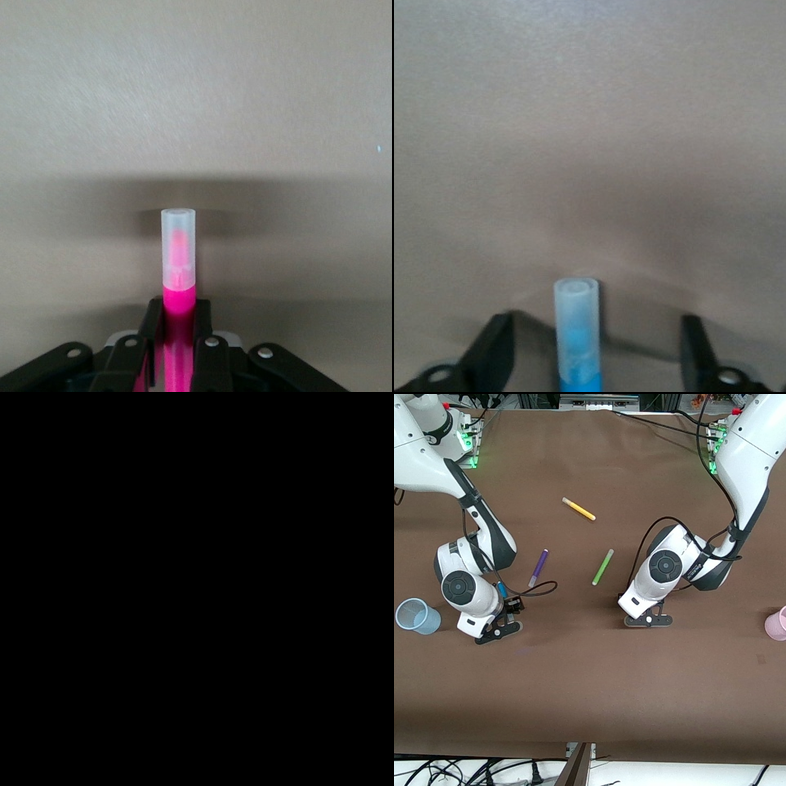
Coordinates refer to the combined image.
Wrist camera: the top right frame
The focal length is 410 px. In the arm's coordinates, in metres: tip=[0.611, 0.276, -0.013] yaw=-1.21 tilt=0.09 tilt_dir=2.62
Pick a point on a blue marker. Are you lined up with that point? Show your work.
Blue marker: at (579, 356)
Where the gripper would land: (600, 335)
Error right in the picture ≈ -0.005 m
Error up in the picture ≈ 0.002 m
Picture right, in the arm's axes = (cos(yaw), sin(yaw)) = (cos(-1.21), sin(-1.21)) = (0.353, -0.936)
Picture up, in the arm's axes = (-sin(yaw), cos(yaw)) = (0.936, 0.353)
Move = error right × picture right + error up × picture up = -0.005 × (0.353, -0.936) + 0.002 × (0.936, 0.353) = (0.000, 0.005) m
Target = tip + move = (0.611, 0.276) + (0.000, 0.005) = (0.611, 0.281) m
Length of the move = √(0.000² + 0.005²) = 0.005 m
Lined up (within 0.02 m)? 0.005 < 0.02, so yes
